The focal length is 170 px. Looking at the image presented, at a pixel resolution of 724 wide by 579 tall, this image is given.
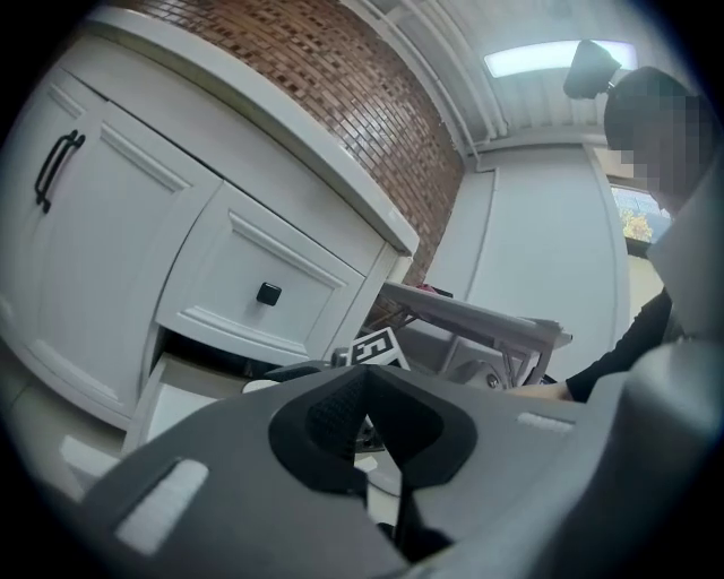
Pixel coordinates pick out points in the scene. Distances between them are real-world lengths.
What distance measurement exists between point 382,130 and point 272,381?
1435 millimetres

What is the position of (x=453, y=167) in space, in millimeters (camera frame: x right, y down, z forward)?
(1028, -1382, 1598)

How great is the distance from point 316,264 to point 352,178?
6.13 inches

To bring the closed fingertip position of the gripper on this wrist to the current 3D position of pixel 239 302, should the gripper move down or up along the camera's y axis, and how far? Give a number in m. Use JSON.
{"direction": "up", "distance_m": 0.031}

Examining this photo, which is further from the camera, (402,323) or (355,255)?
(402,323)

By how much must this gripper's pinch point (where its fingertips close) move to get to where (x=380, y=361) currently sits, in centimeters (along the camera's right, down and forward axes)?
(0.9, 1.9, 4.9)

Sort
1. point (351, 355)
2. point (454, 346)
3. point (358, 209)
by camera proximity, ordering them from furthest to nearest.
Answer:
point (454, 346), point (358, 209), point (351, 355)

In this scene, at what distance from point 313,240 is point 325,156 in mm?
134

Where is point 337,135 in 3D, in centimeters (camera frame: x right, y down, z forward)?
(-14.4, -84.5, 75.2)

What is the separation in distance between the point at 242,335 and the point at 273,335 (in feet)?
0.170

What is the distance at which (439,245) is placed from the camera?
1.657 m

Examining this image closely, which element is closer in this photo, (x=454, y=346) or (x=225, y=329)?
(x=225, y=329)

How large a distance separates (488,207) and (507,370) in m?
1.614

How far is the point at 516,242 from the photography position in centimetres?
118.0

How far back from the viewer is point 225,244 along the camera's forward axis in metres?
0.198

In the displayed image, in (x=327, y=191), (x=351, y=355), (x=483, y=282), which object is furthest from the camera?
(x=483, y=282)

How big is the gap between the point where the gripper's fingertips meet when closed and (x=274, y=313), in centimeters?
21.9

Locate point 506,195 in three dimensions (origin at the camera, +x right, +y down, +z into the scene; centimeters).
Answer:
(150.9, -98.4, 136.5)

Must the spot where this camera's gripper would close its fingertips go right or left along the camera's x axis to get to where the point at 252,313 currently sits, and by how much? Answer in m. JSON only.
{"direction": "left", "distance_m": 0.184}

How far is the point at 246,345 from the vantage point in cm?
23.4

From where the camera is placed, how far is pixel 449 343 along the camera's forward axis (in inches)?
44.67

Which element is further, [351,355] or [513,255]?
[513,255]

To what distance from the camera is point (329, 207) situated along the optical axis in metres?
0.278

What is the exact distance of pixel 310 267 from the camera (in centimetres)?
27.9

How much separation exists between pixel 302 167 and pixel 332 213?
0.297 ft

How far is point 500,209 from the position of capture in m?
1.364

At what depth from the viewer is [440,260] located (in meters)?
1.576
